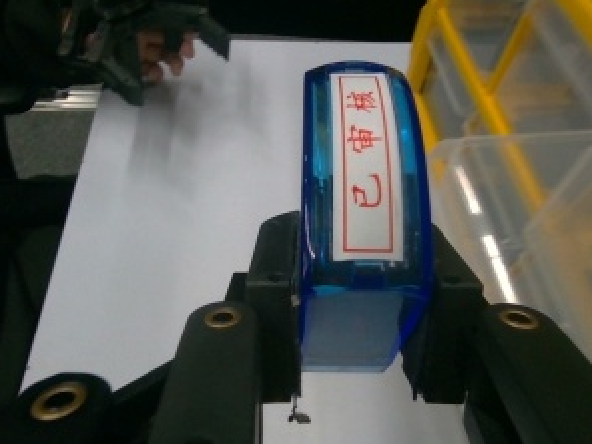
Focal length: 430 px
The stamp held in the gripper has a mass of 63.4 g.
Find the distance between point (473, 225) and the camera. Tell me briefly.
Relative to the camera, point (473, 225) sits at a depth of 15.8 cm.
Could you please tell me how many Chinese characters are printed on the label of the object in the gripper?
There are three Chinese characters on the label.
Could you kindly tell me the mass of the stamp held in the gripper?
63.4 g
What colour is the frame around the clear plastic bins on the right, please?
The frame is yellow.
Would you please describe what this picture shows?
A black gripper holds a blue stamp with a red-and-white Chinese label above a white surface, with clear plastic bins in a yellow frame on the right and another dark gripper with some fingers visible at the upper left.
